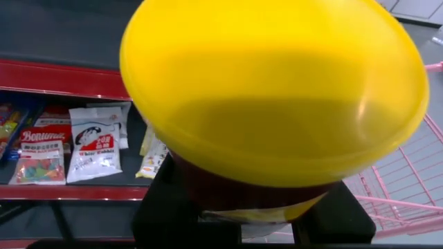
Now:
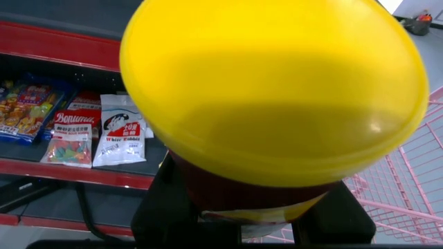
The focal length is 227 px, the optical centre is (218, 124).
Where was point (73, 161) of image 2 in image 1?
[45, 179]
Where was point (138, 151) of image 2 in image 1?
[113, 162]
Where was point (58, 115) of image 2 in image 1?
[24, 133]
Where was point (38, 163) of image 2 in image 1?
[6, 185]
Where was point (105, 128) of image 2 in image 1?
[77, 143]
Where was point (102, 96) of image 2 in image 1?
[70, 110]
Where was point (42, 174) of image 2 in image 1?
[12, 196]
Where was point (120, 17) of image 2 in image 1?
[82, 41]
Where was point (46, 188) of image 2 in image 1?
[16, 209]
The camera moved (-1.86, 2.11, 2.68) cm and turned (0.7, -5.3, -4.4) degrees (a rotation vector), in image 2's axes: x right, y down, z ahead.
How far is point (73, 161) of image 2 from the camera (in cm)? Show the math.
Match in image 1: (45, 179)
Lens distortion: small
With the camera's turn undone = (45, 179) rotated by (-0.7, 5.3, 4.4) degrees = (72, 167)
Shift in y = 167 − 161 = 6 px, too small to triangulate
Depth by eye ≈ 60.2 cm
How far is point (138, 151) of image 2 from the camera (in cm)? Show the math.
Match in image 1: (113, 162)
Lens distortion: small
With the camera's turn undone = (113, 162) rotated by (-0.7, 5.3, 4.4) degrees = (135, 156)
Shift in y = 156 − 151 = 5 px, too small to triangulate
Depth by eye ≈ 63.2 cm
